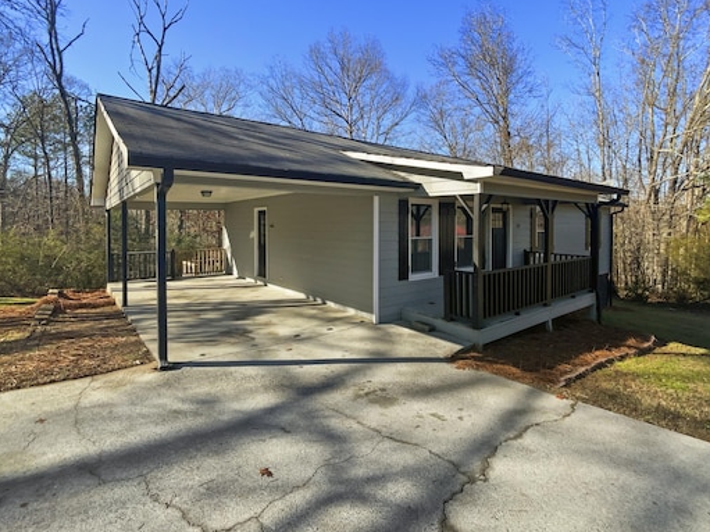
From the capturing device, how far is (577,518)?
8.13 feet

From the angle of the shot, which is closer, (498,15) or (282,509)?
(282,509)

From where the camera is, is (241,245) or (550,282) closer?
(550,282)

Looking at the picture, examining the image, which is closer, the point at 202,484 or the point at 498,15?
the point at 202,484

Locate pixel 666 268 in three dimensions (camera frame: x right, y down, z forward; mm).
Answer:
(9910, 68, 12973)

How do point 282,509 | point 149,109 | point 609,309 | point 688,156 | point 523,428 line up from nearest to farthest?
point 282,509 < point 523,428 < point 149,109 < point 609,309 < point 688,156

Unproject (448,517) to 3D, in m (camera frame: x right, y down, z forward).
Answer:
(0.55, 1.47, 2.48)

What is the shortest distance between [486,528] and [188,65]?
74.5 ft

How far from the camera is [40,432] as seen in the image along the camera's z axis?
347 cm

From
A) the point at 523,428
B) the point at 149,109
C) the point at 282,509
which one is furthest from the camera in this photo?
the point at 149,109

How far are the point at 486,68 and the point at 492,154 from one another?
4087 mm

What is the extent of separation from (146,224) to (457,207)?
41.7ft

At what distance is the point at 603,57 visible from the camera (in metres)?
17.1

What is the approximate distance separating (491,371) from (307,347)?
8.03 feet

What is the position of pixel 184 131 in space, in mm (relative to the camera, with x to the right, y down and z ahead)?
(-2433, -1936, 6008)

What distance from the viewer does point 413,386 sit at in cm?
459

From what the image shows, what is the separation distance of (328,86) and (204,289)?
1761 cm

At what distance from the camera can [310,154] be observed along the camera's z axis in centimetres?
683

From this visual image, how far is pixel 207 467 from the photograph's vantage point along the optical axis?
300cm

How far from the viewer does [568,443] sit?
343 centimetres

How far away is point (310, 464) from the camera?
3040 millimetres

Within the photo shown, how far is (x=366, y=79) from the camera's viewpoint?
24327 mm

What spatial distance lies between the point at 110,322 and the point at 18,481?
497 centimetres
